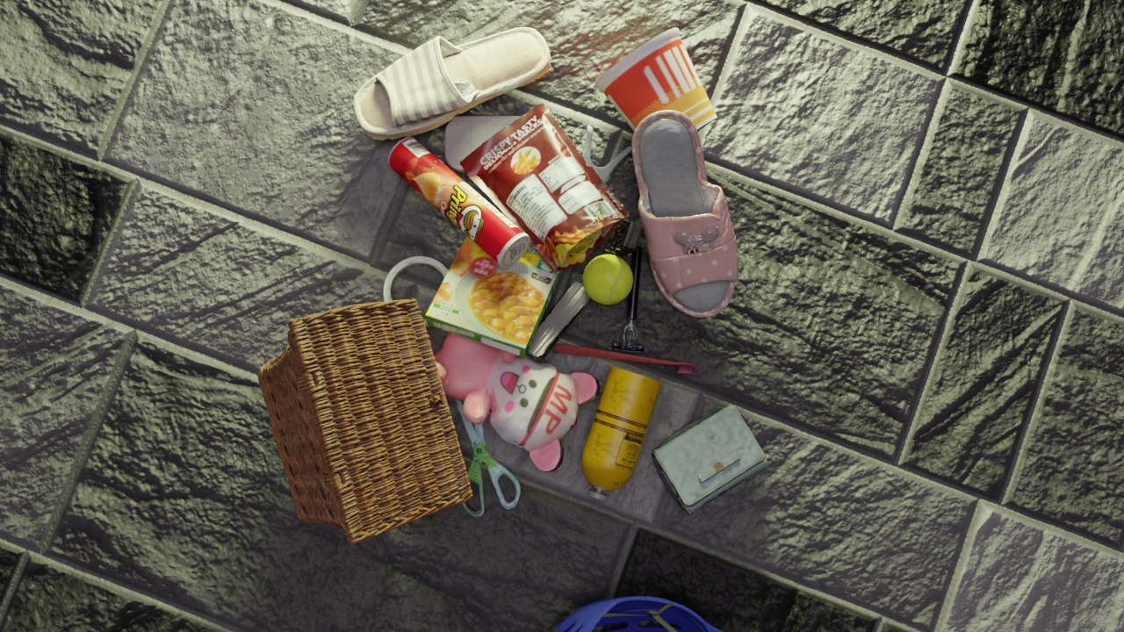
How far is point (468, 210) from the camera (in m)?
1.004
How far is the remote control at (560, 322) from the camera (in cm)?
103.5
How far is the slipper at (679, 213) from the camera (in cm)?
101.2
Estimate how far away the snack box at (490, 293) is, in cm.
102.2
